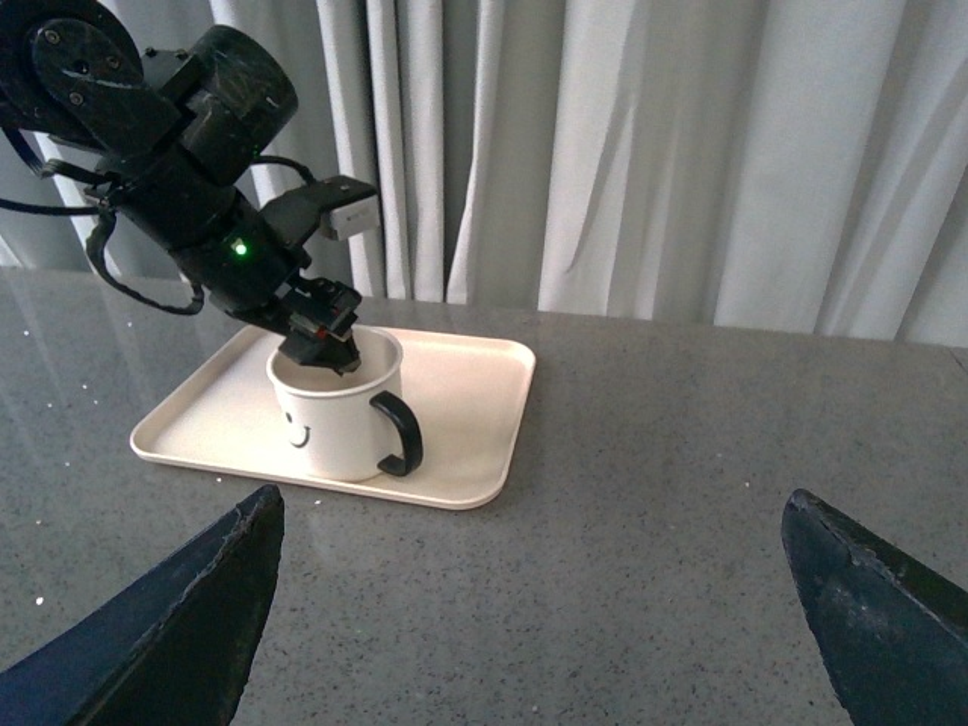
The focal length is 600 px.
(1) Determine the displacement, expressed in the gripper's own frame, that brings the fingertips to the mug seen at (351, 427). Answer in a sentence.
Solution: It's 9.8 cm to the left, 16.7 cm down and 25.6 cm forward in the gripper's frame.
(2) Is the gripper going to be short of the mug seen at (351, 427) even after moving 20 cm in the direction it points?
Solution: yes
